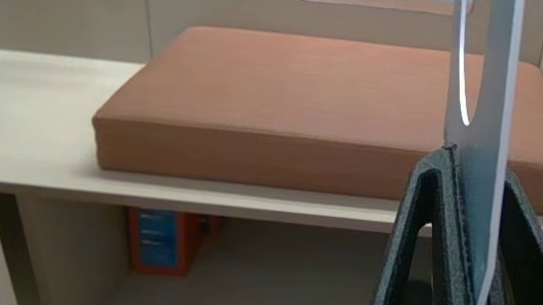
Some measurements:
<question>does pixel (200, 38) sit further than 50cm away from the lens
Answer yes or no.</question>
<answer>yes</answer>
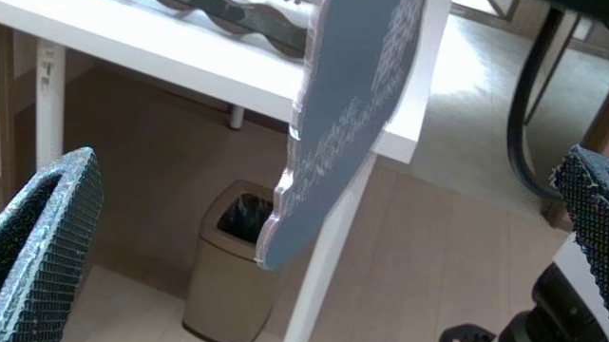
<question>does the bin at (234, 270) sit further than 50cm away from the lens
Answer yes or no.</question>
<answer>yes</answer>
